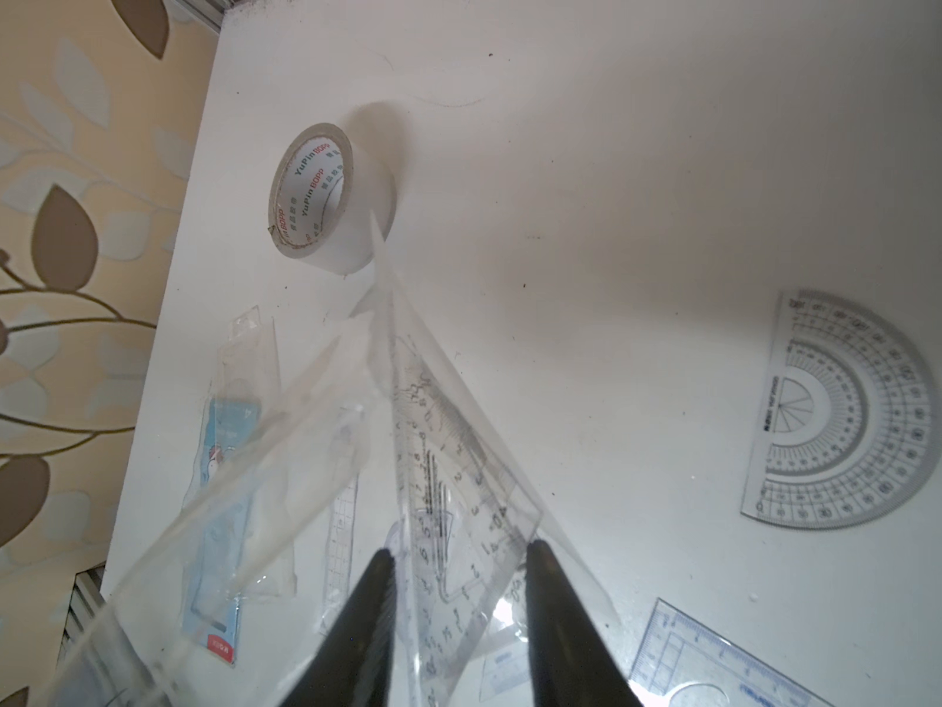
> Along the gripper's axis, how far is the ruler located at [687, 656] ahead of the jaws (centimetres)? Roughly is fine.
around 4 cm
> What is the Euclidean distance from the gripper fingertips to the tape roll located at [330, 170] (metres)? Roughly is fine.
around 0.32 m
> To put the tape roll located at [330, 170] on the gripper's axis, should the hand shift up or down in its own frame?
up
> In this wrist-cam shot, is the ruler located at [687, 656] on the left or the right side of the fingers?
right
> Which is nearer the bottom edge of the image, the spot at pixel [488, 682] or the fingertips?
the spot at pixel [488, 682]
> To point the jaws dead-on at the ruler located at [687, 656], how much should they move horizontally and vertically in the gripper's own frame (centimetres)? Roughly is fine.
11 cm to the right; 12 cm down
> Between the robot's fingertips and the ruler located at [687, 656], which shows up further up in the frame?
the robot's fingertips
